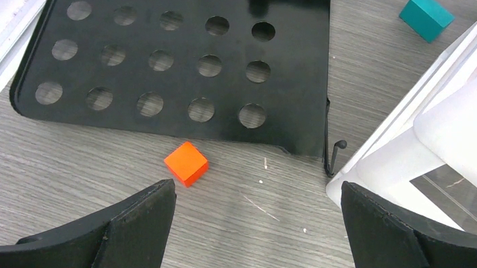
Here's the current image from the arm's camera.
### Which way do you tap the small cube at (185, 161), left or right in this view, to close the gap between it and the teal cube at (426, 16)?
Right

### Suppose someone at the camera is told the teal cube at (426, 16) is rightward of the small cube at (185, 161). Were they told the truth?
Yes

